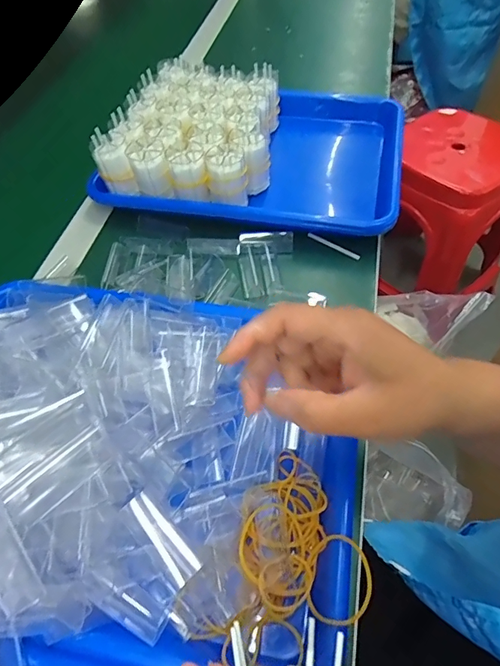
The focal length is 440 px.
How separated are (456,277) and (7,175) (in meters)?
1.072

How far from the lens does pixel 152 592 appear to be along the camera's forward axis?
9.74 inches

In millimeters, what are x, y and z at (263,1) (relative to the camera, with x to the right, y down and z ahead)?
(33, -795, 1042)

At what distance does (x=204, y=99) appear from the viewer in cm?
48.9

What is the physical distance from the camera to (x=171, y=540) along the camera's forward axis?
25.4 centimetres

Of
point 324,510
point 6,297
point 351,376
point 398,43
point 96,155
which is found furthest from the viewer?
point 398,43

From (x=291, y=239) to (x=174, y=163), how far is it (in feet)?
0.451

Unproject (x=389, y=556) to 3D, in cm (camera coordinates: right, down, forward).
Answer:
(13.0, 20.9, 40.6)

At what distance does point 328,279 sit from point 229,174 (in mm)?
143

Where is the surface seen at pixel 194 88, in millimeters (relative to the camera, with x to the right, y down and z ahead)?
(-65, -283, 504)

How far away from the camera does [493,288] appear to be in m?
1.268

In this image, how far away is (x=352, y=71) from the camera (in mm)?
1130

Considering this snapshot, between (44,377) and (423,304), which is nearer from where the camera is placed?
(44,377)

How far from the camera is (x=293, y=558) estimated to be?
0.889 feet

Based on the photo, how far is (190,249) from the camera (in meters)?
0.435

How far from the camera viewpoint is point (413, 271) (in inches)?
55.88

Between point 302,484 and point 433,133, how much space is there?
1.024 m

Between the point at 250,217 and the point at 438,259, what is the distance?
76.1 cm

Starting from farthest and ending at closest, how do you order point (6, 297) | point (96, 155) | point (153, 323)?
point (96, 155)
point (6, 297)
point (153, 323)

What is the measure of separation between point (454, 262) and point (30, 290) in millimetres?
949

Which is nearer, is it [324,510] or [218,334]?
[324,510]

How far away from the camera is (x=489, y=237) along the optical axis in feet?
4.018

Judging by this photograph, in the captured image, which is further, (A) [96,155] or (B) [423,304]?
(B) [423,304]
